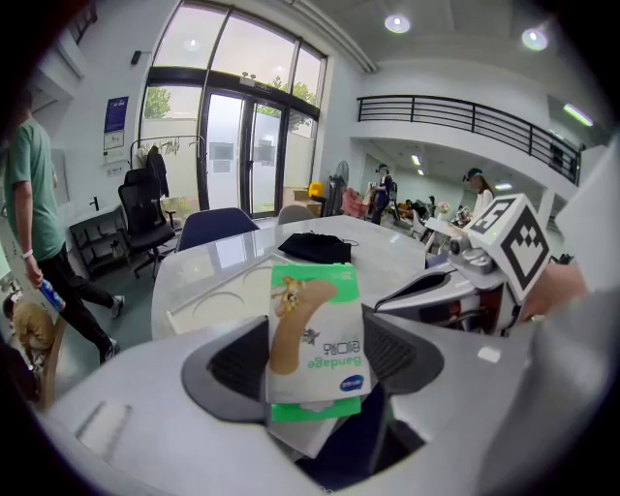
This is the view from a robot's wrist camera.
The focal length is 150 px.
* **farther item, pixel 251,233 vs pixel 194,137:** pixel 194,137
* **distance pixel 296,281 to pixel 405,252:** 66 centimeters
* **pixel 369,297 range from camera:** 34 centimeters
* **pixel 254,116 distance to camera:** 192 centimeters
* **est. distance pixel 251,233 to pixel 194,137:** 225 centimeters
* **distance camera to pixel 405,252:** 61 centimeters
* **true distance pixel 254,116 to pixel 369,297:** 307 centimeters
